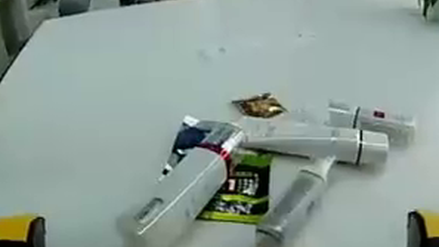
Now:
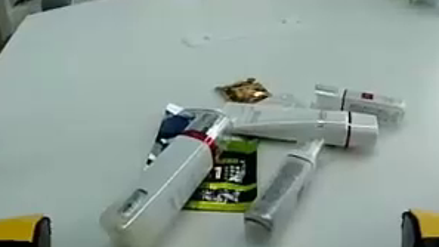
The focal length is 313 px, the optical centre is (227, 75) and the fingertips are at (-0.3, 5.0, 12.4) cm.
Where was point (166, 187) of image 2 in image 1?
[181, 196]
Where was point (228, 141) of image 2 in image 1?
[242, 154]
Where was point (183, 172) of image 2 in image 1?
[198, 184]
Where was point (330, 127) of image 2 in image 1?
[342, 144]
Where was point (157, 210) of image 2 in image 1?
[172, 219]
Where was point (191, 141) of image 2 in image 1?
[207, 153]
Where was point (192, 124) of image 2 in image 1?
[209, 138]
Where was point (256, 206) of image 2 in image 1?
[268, 218]
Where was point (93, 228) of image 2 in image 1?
[106, 233]
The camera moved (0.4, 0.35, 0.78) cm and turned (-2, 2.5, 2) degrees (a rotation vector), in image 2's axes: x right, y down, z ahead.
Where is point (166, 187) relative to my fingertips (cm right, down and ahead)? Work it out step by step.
In image 1: (181, 196)
Lens distortion: small
Corrected for the turn = (181, 196) rotated by (2, -2.5, -2) degrees = (172, 186)
Shift in x = 172 − 166 = 6 px, too small to triangulate
Estimated depth ≈ 24.8 cm
Right of the camera ≈ -5.2 cm
Down from the camera ≈ 9.3 cm
From the fingertips = (right, down, depth) − fingertips = (-5.2, 9.3, 24.8) − (-0.3, 5.0, 12.4) = (-4.9, 4.3, 12.4) cm
Is that point where the fingertips would close? no
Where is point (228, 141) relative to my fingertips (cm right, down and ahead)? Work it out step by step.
In image 1: (242, 154)
Lens distortion: small
Corrected for the turn = (242, 154) rotated by (2, -2.5, -2) degrees = (231, 142)
Shift in x = 231 − 228 = 3 px, too small to triangulate
Estimated depth ≈ 34.4 cm
Right of the camera = (x − centre x) × depth / focal length = (228 − 227) × 34.4 / 313 = 0.1 cm
Down from the camera = (y − centre y) × depth / focal length = (141 − 75) × 34.4 / 313 = 7.3 cm
From the fingertips = (right, down, depth) − fingertips = (0.1, 7.3, 34.4) − (-0.3, 5.0, 12.4) = (0.4, 2.3, 22.0) cm
Is that point where the fingertips would close? no
